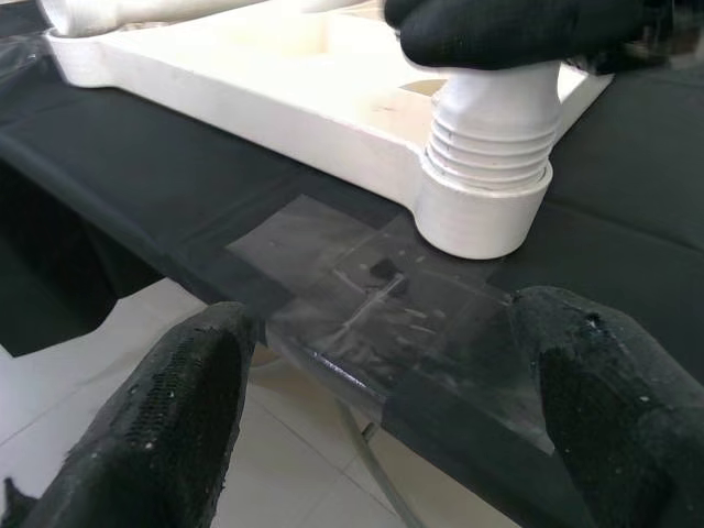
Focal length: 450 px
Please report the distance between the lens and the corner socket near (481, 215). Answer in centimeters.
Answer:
Roughly 19.6 centimeters from the viewpoint.
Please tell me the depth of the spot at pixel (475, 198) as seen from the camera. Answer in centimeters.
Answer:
19.0 centimeters or so.
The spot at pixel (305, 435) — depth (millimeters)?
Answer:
The spot at pixel (305, 435) sits about 867 millimeters away.
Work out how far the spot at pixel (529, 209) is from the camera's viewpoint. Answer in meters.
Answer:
Close to 0.200 meters.
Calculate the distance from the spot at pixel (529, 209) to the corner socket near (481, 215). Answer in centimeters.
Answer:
2.4 centimeters or so.
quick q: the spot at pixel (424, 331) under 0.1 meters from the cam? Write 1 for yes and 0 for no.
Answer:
0
